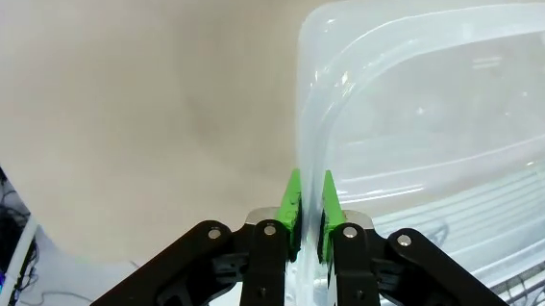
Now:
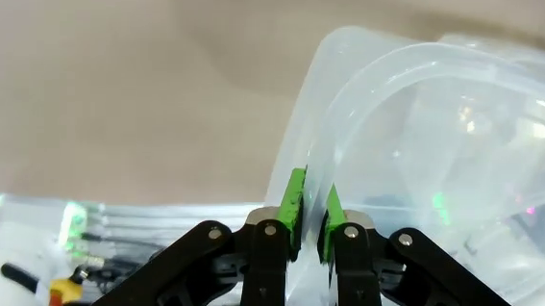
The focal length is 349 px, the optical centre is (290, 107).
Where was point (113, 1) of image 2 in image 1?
out of view
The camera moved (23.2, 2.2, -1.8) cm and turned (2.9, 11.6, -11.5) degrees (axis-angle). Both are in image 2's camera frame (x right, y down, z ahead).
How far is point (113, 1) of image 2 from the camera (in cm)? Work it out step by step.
Match in image 1: out of view, so can't triangulate
Estimated depth ≈ 24.9 cm
